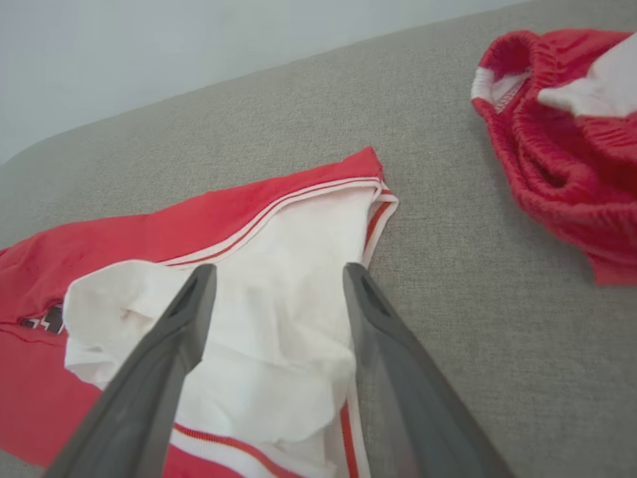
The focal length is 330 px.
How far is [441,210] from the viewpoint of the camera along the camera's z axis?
0.17m

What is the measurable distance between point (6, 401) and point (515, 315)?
0.28m

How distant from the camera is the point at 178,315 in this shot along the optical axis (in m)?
0.08

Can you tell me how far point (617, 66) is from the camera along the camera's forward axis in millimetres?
147

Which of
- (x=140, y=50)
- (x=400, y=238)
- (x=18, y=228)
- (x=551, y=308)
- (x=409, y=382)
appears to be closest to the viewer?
(x=409, y=382)

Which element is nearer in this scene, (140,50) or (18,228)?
(18,228)

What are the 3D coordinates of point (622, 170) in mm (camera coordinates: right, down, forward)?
(105, -24, 118)

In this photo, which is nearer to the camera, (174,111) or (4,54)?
(174,111)

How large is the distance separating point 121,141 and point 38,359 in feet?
0.79

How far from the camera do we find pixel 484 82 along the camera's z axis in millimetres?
172

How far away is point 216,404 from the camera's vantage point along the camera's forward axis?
0.13m

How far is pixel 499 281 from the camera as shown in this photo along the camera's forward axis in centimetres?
14.1

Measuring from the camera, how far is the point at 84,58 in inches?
21.02

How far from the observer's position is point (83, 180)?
1.015 feet

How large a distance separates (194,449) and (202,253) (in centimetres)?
9.1

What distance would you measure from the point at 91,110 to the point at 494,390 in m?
0.80

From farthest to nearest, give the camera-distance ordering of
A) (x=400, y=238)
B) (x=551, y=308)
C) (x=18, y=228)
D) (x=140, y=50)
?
1. (x=140, y=50)
2. (x=18, y=228)
3. (x=400, y=238)
4. (x=551, y=308)

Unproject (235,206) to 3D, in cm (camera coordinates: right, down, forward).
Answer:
(-4.9, -1.9, 18.8)

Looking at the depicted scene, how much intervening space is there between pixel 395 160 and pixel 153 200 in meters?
0.18

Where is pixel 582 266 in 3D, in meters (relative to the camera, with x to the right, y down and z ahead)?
(0.104, 0.011, 0.135)

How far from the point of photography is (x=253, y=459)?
0.391 feet

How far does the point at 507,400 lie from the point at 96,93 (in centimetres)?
76.6

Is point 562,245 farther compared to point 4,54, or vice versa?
point 4,54
